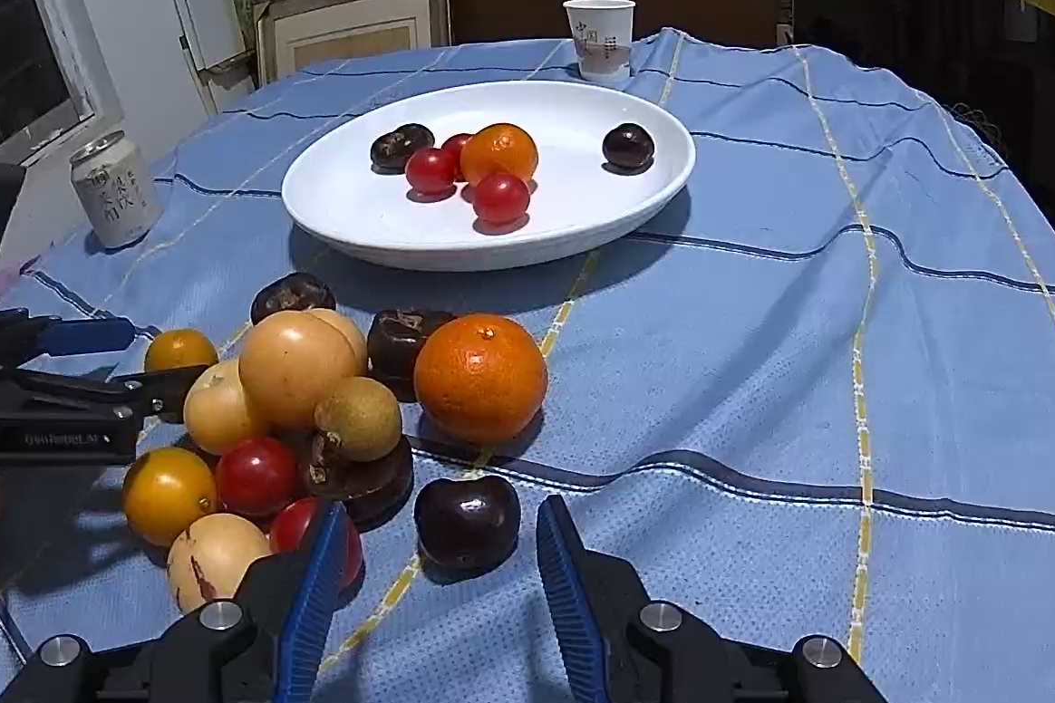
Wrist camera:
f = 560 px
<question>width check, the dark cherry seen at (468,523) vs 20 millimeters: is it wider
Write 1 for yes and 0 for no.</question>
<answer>1</answer>
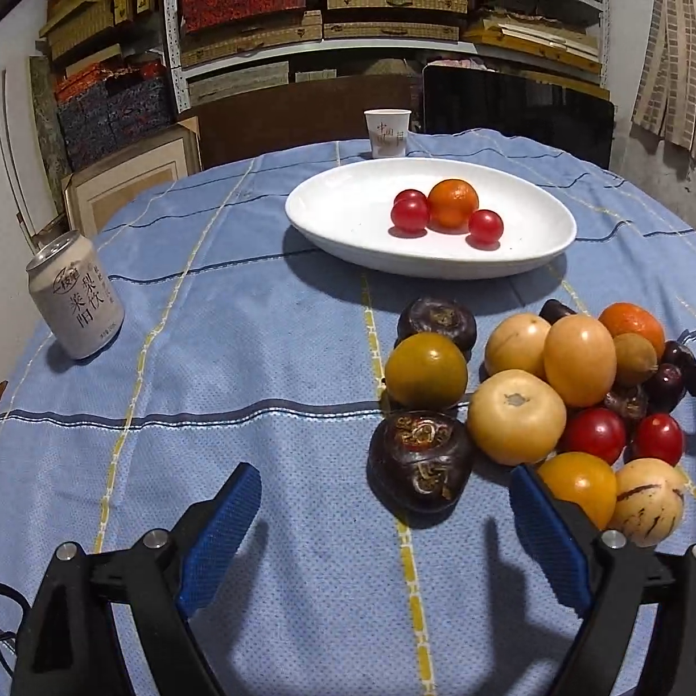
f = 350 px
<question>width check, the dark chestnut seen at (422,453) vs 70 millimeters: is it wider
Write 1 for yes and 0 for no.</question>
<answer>0</answer>
